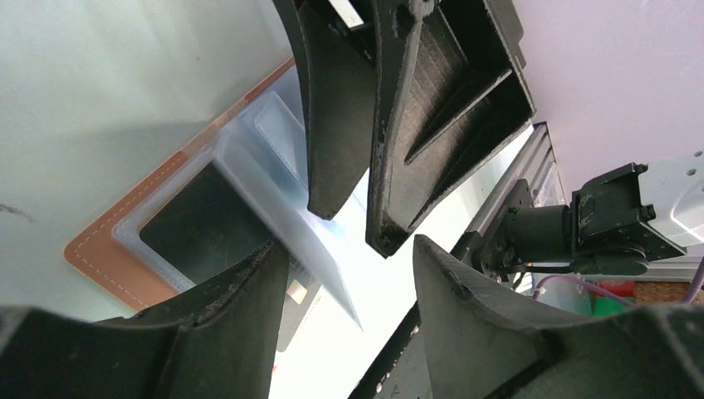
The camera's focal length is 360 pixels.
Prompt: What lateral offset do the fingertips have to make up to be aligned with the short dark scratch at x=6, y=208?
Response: left 11.0 cm

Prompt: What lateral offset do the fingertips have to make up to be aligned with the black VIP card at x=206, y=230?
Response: left 6.1 cm

